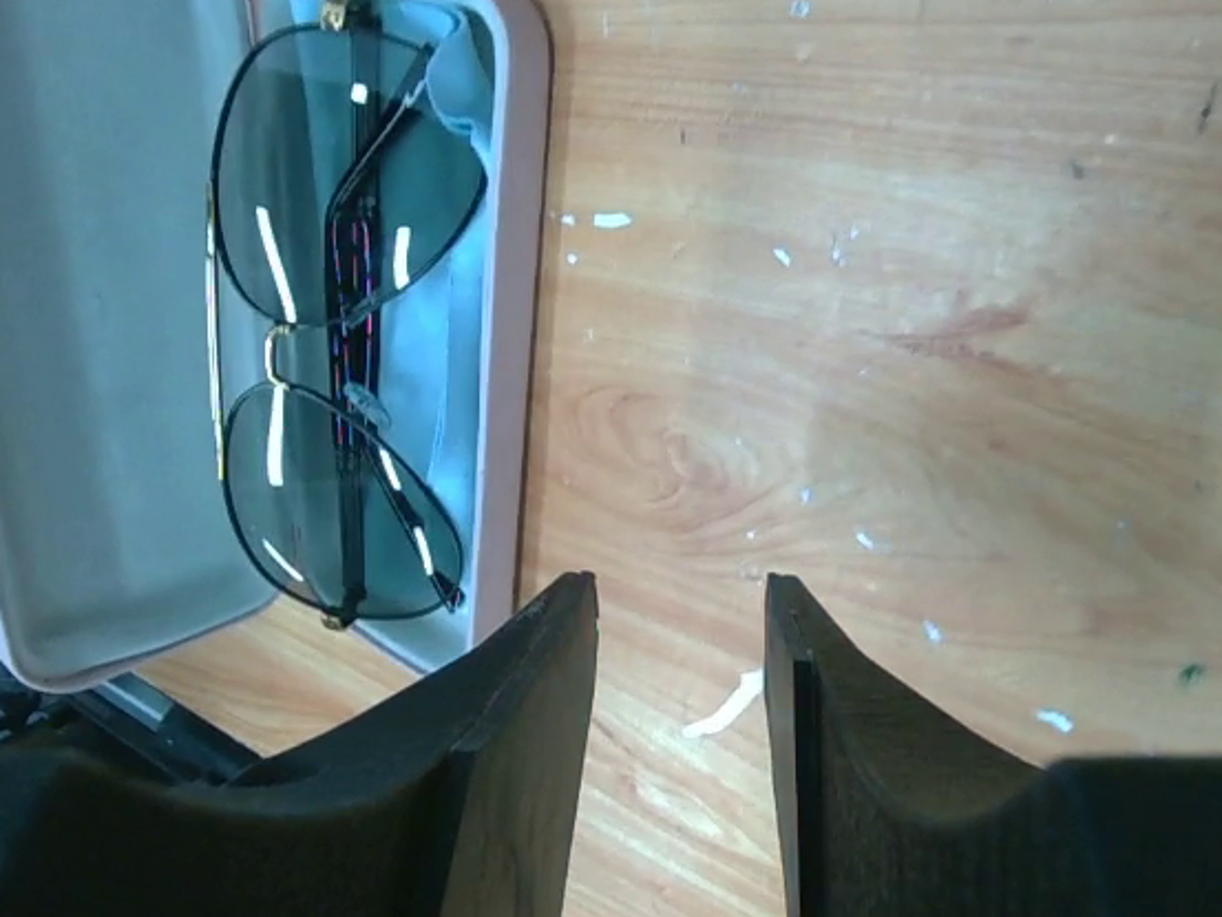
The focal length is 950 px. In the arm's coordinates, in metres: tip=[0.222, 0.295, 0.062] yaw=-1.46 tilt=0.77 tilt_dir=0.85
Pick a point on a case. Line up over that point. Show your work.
Case: pixel (32, 60)
Going straight down, the gripper lands at: (810, 515)
Gap right in the image ≈ -0.140 m
Gap up in the image ≈ 0.083 m
Image right, in the arm's axes = (cos(yaw), sin(yaw)) = (cos(-1.46), sin(-1.46)) = (0.111, -0.994)
Image up, in the arm's axes = (-sin(yaw), cos(yaw)) = (0.994, 0.111)
Move = gap right × image right + gap up × image up = -0.140 × (0.111, -0.994) + 0.083 × (0.994, 0.111) = (0.067, 0.148) m
Target = tip + move = (0.222, 0.295) + (0.067, 0.148) = (0.289, 0.443) m
Length of the move = √(0.067² + 0.148²) = 0.162 m
Already lined up (within 0.02 m)? 0.162 ≥ 0.02, so no
